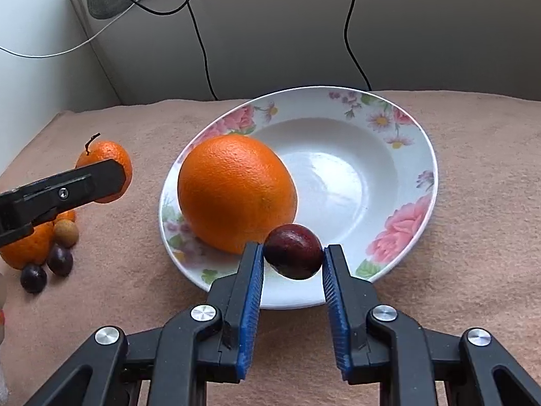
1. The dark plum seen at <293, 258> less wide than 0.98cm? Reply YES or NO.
NO
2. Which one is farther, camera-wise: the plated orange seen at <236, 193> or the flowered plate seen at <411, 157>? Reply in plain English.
From the camera's viewpoint, the farther of the plated orange seen at <236, 193> and the flowered plate seen at <411, 157> is the flowered plate.
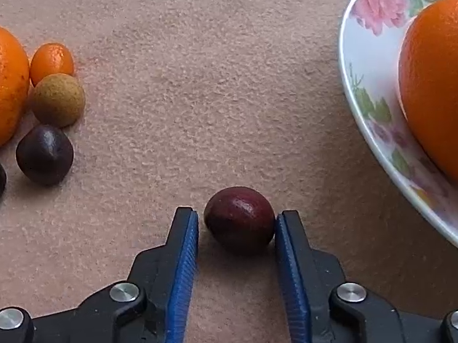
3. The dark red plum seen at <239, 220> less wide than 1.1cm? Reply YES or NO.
NO
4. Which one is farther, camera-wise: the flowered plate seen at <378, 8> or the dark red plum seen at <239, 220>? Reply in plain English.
From the camera's viewpoint, the farther of the flowered plate seen at <378, 8> and the dark red plum seen at <239, 220> is the flowered plate.
